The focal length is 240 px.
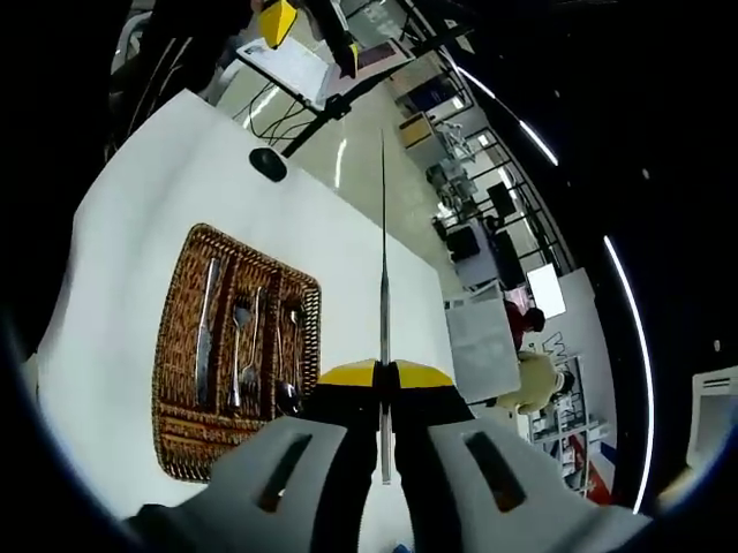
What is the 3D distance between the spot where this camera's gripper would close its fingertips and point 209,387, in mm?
283

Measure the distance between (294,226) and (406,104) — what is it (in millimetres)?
6242

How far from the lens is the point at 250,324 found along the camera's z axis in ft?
1.095

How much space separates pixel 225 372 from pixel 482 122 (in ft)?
22.377

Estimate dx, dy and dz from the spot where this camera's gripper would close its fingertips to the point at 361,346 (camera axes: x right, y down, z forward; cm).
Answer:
(-5.8, 15.1, 40.5)

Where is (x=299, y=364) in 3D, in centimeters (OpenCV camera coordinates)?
(-14.1, 18.5, 37.1)

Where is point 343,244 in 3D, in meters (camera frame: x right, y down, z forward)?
(-0.100, -0.031, 0.626)

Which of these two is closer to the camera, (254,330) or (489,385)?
(254,330)

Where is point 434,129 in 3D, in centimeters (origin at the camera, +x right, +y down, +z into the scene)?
(107.8, -262.2, 445.0)

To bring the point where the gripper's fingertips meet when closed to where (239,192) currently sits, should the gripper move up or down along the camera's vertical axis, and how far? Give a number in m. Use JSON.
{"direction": "up", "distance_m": 0.180}

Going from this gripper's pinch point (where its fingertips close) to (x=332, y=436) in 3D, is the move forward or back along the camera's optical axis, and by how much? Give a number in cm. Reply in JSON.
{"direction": "back", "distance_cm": 7.3}

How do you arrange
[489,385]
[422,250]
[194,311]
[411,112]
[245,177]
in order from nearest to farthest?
[194,311] < [245,177] < [489,385] < [422,250] < [411,112]

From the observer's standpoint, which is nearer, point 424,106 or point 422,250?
point 422,250

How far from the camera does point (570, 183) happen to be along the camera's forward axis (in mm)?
3499

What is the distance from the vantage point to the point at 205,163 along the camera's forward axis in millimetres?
352

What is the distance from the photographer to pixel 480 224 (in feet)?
14.449

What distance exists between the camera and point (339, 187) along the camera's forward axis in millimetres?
2297

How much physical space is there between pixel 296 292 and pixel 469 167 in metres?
6.146

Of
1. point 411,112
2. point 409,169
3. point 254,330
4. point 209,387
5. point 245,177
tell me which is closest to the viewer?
point 209,387

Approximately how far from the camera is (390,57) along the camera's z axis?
44.7 centimetres

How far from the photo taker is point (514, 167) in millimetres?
5119

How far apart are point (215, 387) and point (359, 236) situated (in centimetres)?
55.5

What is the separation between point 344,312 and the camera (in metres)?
0.532

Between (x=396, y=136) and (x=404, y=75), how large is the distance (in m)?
1.986

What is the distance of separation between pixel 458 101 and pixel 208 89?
6.293 m

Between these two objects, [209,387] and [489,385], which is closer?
[209,387]

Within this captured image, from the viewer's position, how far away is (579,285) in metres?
3.844
